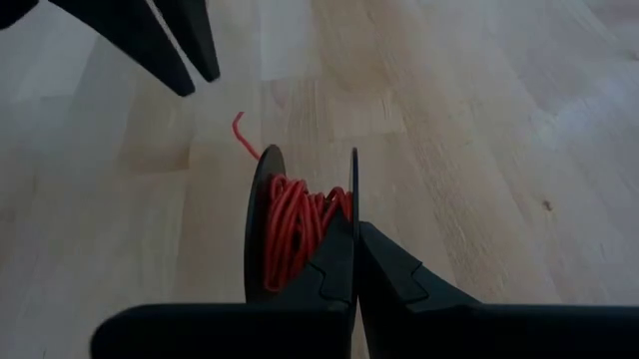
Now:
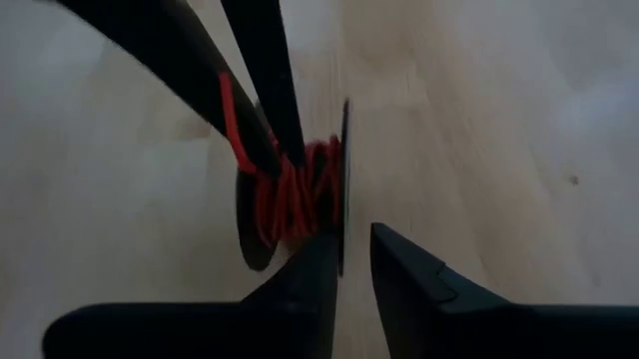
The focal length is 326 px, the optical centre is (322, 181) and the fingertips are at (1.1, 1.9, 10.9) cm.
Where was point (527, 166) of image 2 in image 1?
[501, 188]
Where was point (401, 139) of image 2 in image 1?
[378, 164]
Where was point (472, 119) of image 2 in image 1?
[448, 141]
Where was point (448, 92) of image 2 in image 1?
[424, 115]
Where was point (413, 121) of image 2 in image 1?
[391, 147]
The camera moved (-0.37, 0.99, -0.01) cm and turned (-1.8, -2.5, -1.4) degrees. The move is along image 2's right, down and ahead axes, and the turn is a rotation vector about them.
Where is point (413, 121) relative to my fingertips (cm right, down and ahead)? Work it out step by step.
In image 1: (391, 147)
Lens distortion: small
Corrected for the turn = (391, 147) rotated by (1.8, 2.5, 1.4) degrees = (407, 138)
Disparity in y = 138 − 121 = 17 px
Pixels from centre = 138 − 181 = -43 px
Depth = (focal length × move down − pixels from centre × move ahead) / disparity = (326 × 0.99 − (-43) × (-0.01)) / 17 = (322.74 − 0.43) / 17 = 322.31 / 17 = 19.0 cm
Right of the camera = (x − centre x) × depth / focal length = (413 − 322) × 19.0 / 326 = 5.3 cm
Down from the camera = (y − centre y) × depth / focal length = (121 − 181) × 19.0 / 326 = -3.5 cm
From the fingertips = (right, down, depth) − fingertips = (5.3, -3.5, 19.0) − (1.1, 1.9, 10.9) = (4.2, -5.4, 8.1) cm
Would closing now pinch that exact spot? no
